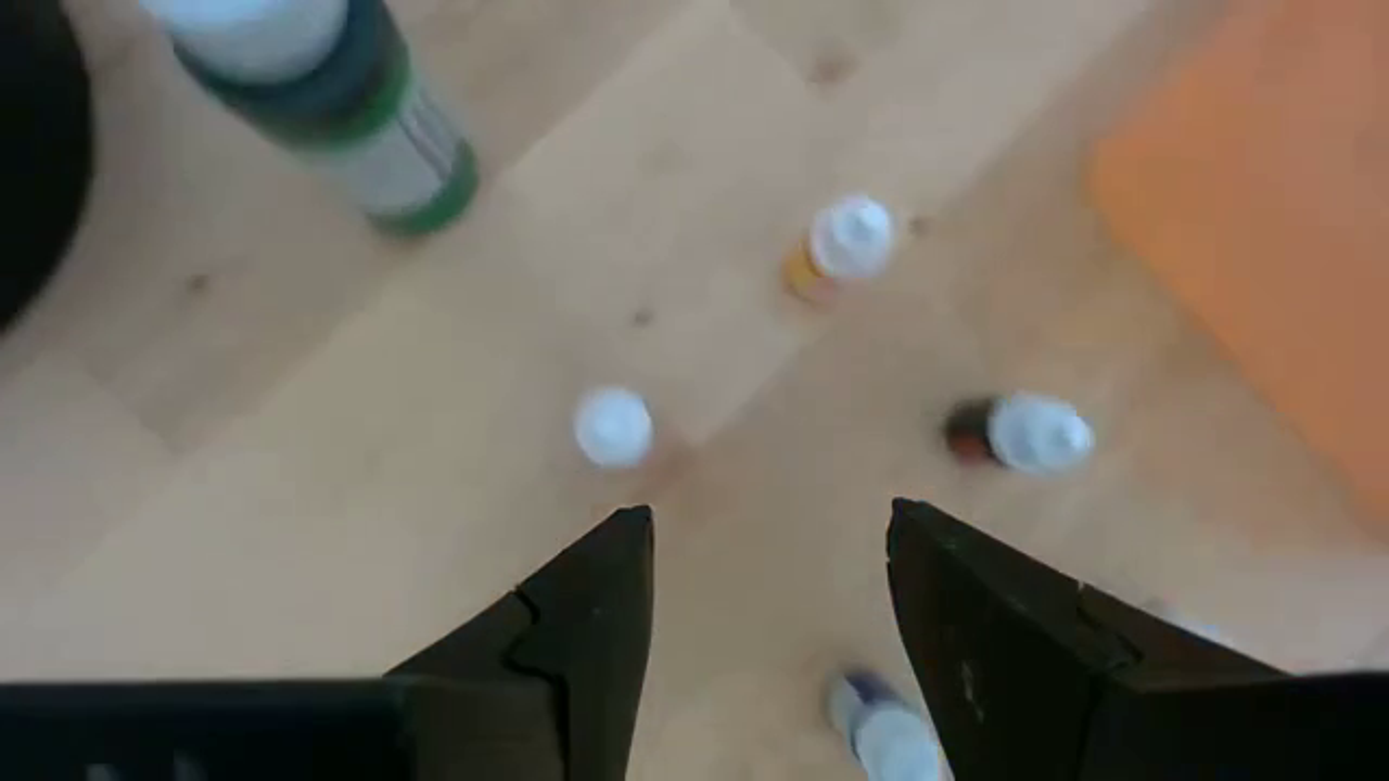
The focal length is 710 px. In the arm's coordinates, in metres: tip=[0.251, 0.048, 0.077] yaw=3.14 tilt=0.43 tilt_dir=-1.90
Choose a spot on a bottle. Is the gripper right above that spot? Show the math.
Bottle: pixel (880, 727)
Where the gripper would land: (693, 485)
Gap right in the picture ≈ 0.042 m
Gap up in the picture ≈ -0.058 m
Picture right, in the arm's axes = (cos(yaw), sin(yaw)) = (cos(3.14), sin(3.14)) = (-1.000, 0.002)
Picture up, in the arm's axes = (-sin(yaw), cos(yaw)) = (-0.002, -1.000)
Move = gap right × picture right + gap up × picture up = 0.042 × (-1.000, 0.002) + (-0.058) × (-0.002, -1.000) = (-0.042, 0.058) m
Goal = tip + move = (0.251, 0.048) + (-0.042, 0.058) = (0.209, 0.106) m
Distance to move = √((-0.042)² + 0.058²) = 0.072 m
Lined up (within 0.02 m)? 0.072 ≥ 0.02, so no
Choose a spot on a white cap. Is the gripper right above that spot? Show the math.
White cap: pixel (613, 426)
Where the gripper would land: (693, 485)
Gap right in the picture ≈ -0.022 m
Gap up in the picture ≈ 0.016 m
Picture right, in the arm's axes = (cos(yaw), sin(yaw)) = (cos(3.14), sin(3.14)) = (-1.000, 0.002)
Picture up, in the arm's axes = (-sin(yaw), cos(yaw)) = (-0.002, -1.000)
Move = gap right × picture right + gap up × picture up = -0.022 × (-1.000, 0.002) + 0.016 × (-0.002, -1.000) = (0.022, -0.016) m
Goal = tip + move = (0.251, 0.048) + (0.022, -0.016) = (0.273, 0.032) m
Distance to move = √(0.022² + (-0.016)²) = 0.027 m
Lined up (within 0.02 m)? 0.027 ≥ 0.02, so no
